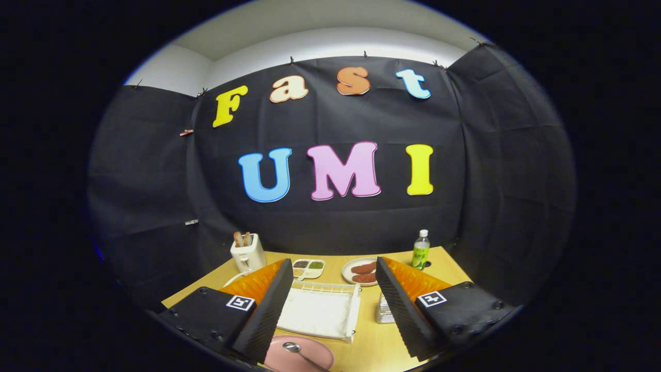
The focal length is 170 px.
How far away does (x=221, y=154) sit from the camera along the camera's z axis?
81.0 centimetres

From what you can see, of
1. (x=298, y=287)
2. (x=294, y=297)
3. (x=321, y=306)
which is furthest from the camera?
(x=298, y=287)

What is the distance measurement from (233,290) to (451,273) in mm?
725

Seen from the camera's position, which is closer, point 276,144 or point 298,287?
point 298,287

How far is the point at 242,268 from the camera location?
1.854ft

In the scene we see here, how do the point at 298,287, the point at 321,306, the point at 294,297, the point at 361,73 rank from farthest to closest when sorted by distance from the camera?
the point at 361,73
the point at 298,287
the point at 294,297
the point at 321,306

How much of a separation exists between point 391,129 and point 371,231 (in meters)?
0.610

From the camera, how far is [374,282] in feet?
1.714

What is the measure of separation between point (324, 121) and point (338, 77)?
1.113 ft

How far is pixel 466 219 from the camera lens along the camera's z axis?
78.6cm

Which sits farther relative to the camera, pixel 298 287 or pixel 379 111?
pixel 379 111

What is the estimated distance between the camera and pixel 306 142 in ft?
2.592

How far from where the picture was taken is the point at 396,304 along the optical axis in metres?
0.077

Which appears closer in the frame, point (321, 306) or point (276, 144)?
point (321, 306)

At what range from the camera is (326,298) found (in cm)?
47.1

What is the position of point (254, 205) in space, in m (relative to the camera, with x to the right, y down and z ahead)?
(-0.438, 0.081, 0.843)

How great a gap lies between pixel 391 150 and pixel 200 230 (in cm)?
124.8

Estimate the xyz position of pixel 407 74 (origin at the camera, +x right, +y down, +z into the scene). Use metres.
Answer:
(0.440, -0.830, 0.704)

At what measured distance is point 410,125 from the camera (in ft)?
2.484

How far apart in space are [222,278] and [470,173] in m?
1.443

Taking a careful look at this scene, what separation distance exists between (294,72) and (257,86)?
0.243 m

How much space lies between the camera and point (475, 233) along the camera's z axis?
2.307 feet

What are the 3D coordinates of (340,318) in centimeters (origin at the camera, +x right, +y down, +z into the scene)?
(1.5, 42.6, 36.4)
